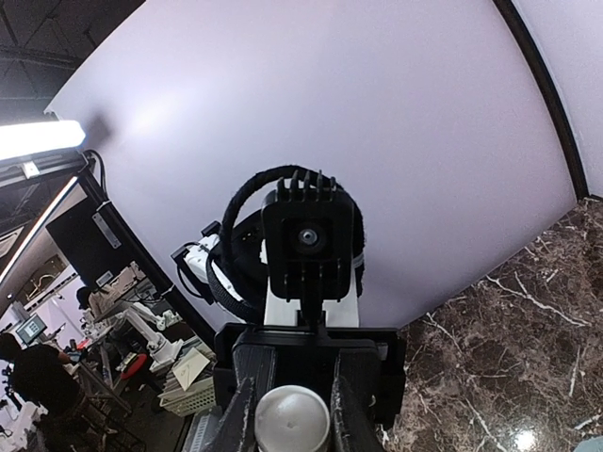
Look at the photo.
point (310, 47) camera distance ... 560mm
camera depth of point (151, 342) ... 1211mm
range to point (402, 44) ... 547mm
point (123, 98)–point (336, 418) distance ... 727mm
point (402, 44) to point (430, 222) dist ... 375mm
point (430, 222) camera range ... 649mm
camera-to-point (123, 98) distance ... 599mm
